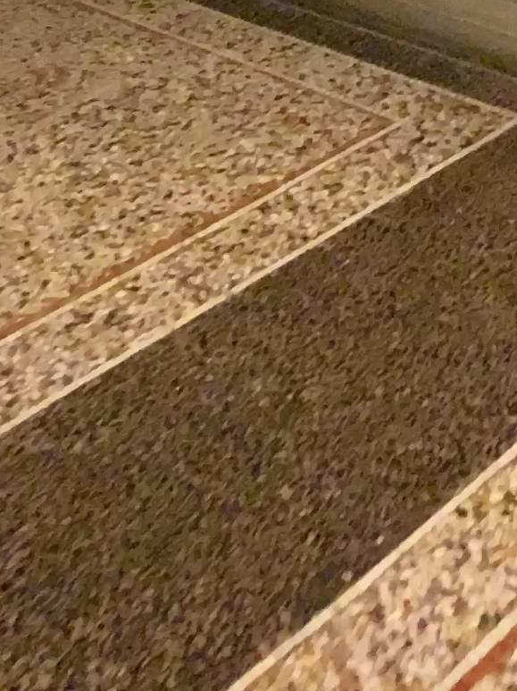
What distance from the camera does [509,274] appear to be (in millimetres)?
2363

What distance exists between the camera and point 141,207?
8.25 feet

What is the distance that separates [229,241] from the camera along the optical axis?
2.43 m

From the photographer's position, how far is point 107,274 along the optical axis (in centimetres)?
234

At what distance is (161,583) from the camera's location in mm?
1783

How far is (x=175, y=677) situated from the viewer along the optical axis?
167 cm

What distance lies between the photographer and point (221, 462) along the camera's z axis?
197 centimetres

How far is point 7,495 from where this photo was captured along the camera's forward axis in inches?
75.0

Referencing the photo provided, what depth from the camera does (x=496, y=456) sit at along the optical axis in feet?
6.53

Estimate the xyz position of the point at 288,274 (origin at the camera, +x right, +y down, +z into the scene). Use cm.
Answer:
(5, -12, 235)
